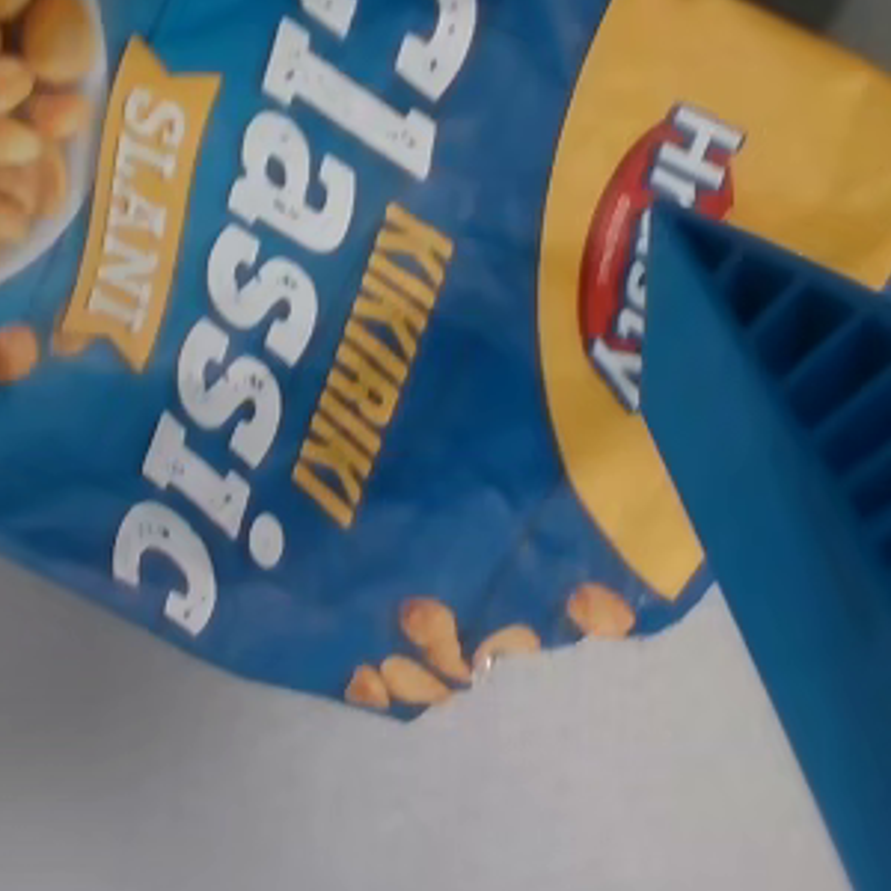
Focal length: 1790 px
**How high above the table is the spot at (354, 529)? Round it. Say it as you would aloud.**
one inch

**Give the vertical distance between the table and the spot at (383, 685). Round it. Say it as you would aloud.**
one inch

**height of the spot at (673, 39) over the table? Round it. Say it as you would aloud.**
one inch

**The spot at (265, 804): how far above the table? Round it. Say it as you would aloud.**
zero inches

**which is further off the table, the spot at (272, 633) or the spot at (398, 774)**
the spot at (272, 633)

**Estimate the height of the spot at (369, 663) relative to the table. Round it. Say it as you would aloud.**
one inch

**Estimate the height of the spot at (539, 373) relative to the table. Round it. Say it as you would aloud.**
one inch

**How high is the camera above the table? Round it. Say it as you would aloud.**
eleven inches

